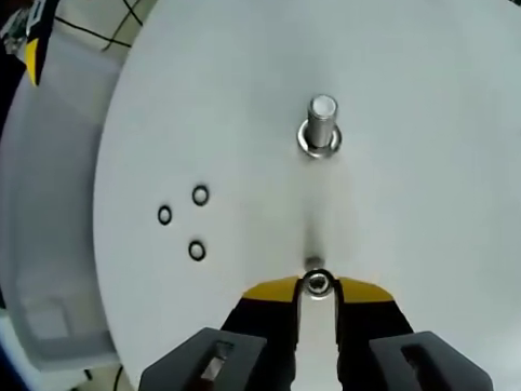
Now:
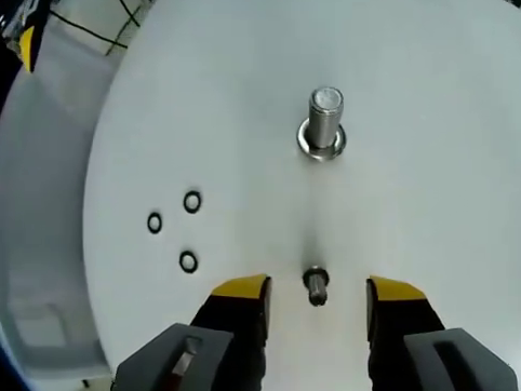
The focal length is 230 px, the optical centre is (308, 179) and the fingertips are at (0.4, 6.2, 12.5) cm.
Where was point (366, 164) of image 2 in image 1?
[362, 162]
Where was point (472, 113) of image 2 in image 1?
[464, 114]
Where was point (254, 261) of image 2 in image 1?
[258, 253]
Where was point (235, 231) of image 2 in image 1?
[240, 223]
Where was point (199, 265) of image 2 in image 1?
[206, 254]
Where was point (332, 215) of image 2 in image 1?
[329, 210]
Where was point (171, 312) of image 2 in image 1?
[180, 300]
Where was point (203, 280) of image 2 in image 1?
[211, 268]
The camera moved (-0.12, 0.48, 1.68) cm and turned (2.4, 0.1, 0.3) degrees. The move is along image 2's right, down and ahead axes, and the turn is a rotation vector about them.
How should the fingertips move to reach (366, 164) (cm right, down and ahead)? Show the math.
Same point in image 1: (362, 162)
Lens distortion: small
Without the rotation = (362, 162) rotated by (-2.4, -0.1, -0.3) degrees = (361, 171)
Parallax in y = 171 - 164 = 7 px, too small to triangulate
Depth ≈ 18.2 cm
Right of the camera = (x - centre x) · depth / focal length = (366 - 308) · 18.2 / 230 = 4.6 cm
Down from the camera = (y - centre y) · depth / focal length = (164 - 179) · 18.2 / 230 = -1.2 cm
From the fingertips = (right, down, depth) - fingertips = (4.6, -1.2, 18.2) - (0.4, 6.2, 12.5) = (4.2, -7.4, 5.7) cm
Would closing now pinch that exact spot? no
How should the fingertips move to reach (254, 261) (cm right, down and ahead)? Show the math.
Same point in image 1: (258, 253)
Lens distortion: small
Without the rotation = (258, 253) rotated by (-2.4, -0.1, -0.3) degrees = (257, 264)
Parallax in x = 257 - 254 = 3 px, too small to triangulate
Depth ≈ 16.2 cm
Right of the camera ≈ -4.1 cm
Down from the camera ≈ 6.2 cm
From the fingertips = (right, down, depth) - fingertips = (-4.1, 6.2, 16.2) - (0.4, 6.2, 12.5) = (-4.5, 0.0, 3.7) cm
Would closing now pinch that exact spot? no
